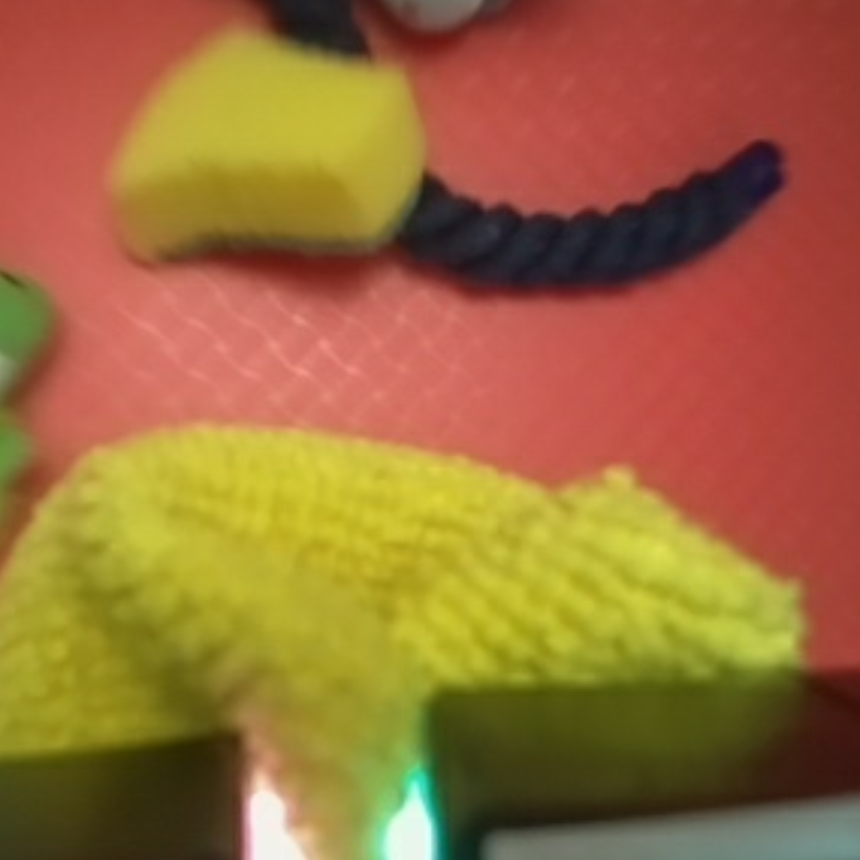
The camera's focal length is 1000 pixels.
Question: What is the longest dimension of the pale-yellow sponge block, in centimeters? A rough figure will do. Return JSON.
Answer: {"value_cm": 6}

Question: Edge to edge, how wide is the pale-yellow sponge block, in centimeters? A rough figure will do. Return JSON.
Answer: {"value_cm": 4}

Question: What distance is the pale-yellow sponge block from the camera at, in centimeters? A rough figure will do. Return JSON.
Answer: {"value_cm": 18}

